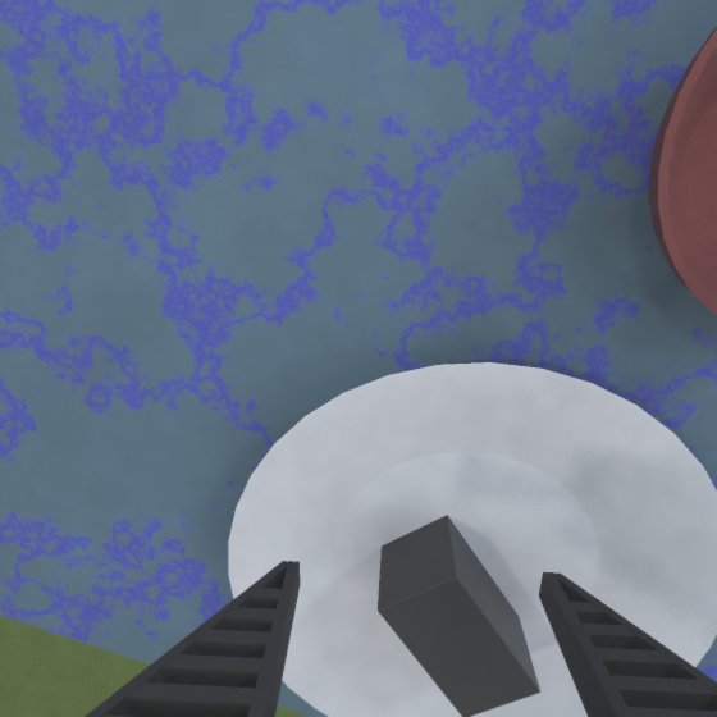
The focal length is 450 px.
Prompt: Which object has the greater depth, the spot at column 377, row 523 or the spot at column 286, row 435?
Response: The spot at column 377, row 523 is deeper.

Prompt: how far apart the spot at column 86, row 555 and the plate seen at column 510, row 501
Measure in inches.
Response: I get 10.2 inches.

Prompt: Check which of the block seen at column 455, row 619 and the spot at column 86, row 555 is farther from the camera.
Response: The spot at column 86, row 555 is further.

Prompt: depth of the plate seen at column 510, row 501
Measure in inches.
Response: Estimated at 9.3 inches.

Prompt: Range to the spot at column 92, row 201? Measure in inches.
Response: Roughly 8.3 inches from the viewpoint.

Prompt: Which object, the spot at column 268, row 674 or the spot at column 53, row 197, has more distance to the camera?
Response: The spot at column 53, row 197.

